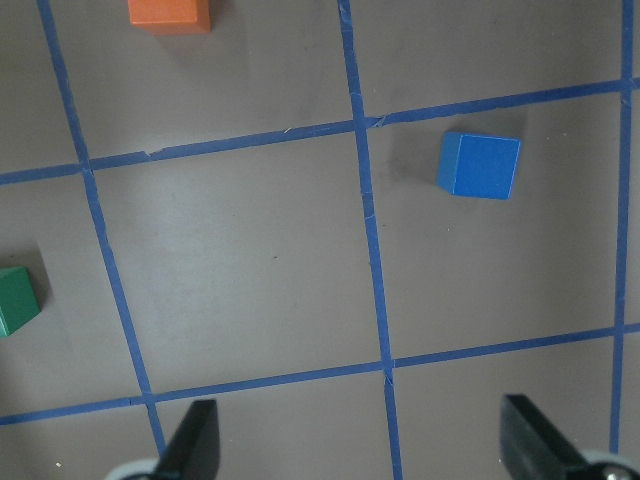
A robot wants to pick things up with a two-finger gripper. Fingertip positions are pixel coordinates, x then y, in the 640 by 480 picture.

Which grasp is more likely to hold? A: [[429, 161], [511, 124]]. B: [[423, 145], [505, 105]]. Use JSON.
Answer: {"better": "A", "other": "slips"}

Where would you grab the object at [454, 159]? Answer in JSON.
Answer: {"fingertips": [[433, 131], [516, 184]]}

